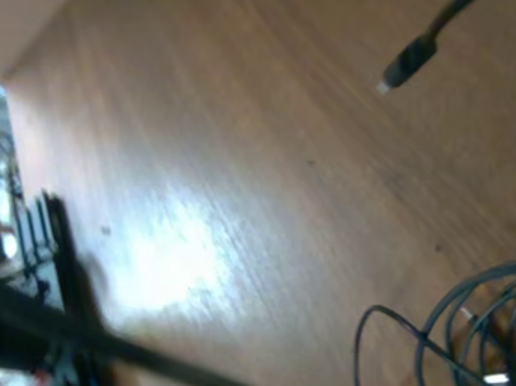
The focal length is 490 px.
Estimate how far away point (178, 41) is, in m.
0.568
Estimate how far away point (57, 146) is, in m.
0.640
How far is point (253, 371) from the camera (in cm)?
37.5
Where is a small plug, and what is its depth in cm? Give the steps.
Pixel: (418, 51)
Edge pixels: (380, 91), (431, 40)
Apparent size = √((431 − 380)² + (91 − 40)²) = 72 px
Physical size ≈ 5.3 cm
Depth = focal length × physical size ÷ apparent size = 490 × 5.3 ÷ 72 = 36.1 cm
